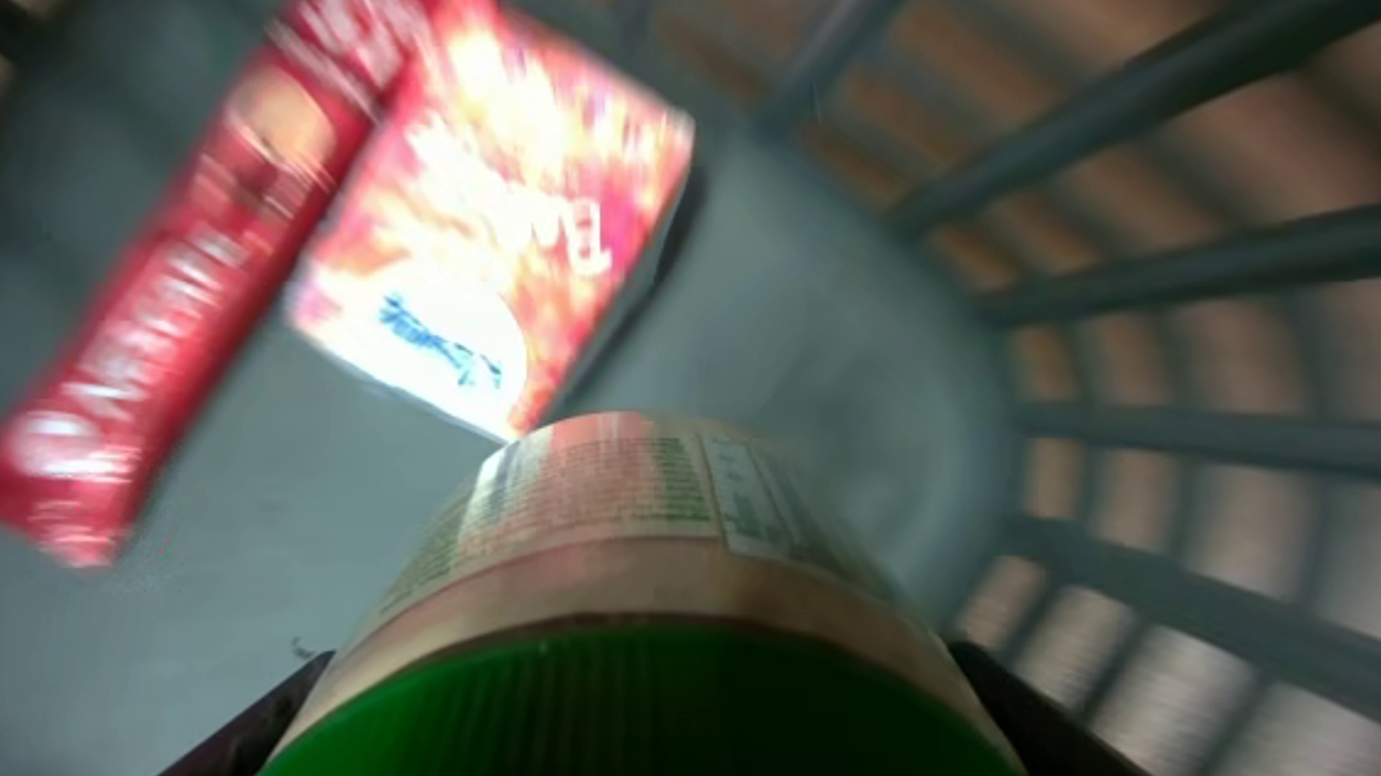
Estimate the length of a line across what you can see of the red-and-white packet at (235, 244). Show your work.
Actual size ~ 3.0 cm
Edge pixels: (166, 198), (284, 277)
Size in the image = sqrt((284 - 166)**2 + (277 - 198)**2) = 142 px
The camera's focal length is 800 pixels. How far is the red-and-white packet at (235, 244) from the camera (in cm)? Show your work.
Distance = focal length * actual size / size in the image = 800 * 3.0 / 142 = 16.9 cm
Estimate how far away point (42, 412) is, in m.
0.171
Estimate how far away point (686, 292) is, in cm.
18.5
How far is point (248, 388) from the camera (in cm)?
17.8
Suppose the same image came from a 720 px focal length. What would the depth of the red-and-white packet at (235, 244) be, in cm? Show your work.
Distance = focal length * actual size / size in the image = 720 * 3.0 / 142 = 15.2 cm
